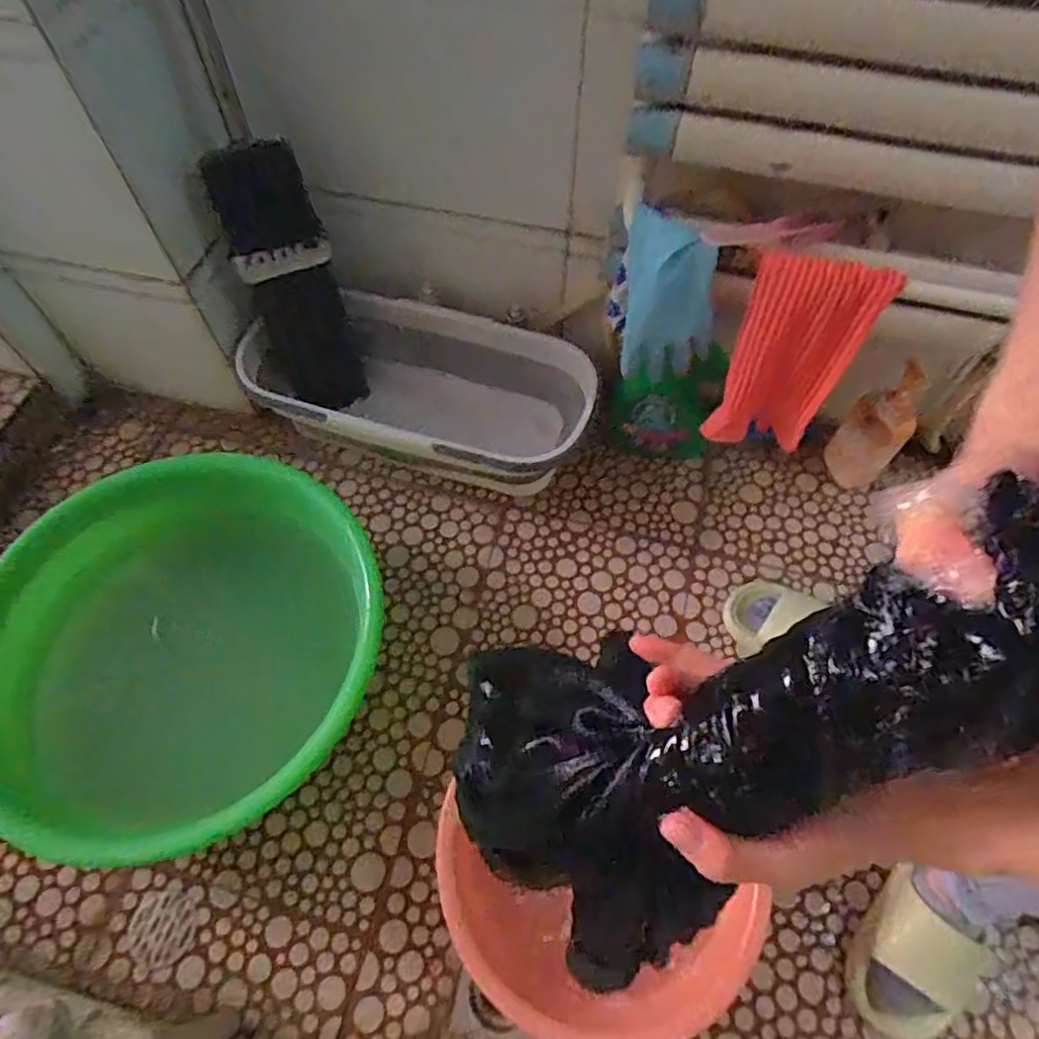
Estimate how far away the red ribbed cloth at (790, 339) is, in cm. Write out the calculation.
Endpoints: (850, 260), (784, 450)
True span ≈ 23.7 cm
Span in the image = √((850 - 784)² + (450 - 260)²) = 201 px
Focal length ≈ 640 px
Distance = focal length × true span / span in the image = 640 × 23.7 / 201 = 75.5 cm
